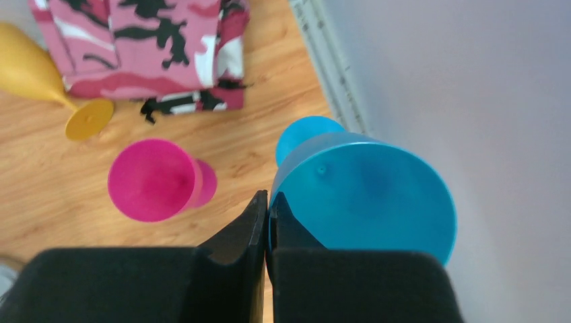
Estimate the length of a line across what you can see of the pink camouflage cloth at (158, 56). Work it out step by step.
True size ≈ 26.3 cm
Endpoints: (52, 56), (242, 56)
Size in pixels = 242 - 52 = 190 px
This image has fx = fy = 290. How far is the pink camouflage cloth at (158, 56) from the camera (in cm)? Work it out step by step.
Distance from the camera = focal length · true size / size in pixels = 290 · 26.3 / 190 = 40.1 cm
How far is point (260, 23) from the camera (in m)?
0.478
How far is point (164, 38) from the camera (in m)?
0.384
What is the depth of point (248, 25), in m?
0.476
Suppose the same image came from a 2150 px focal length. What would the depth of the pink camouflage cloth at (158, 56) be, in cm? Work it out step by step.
Distance from the camera = focal length · true size / size in pixels = 2150 · 26.3 / 190 = 297.6 cm
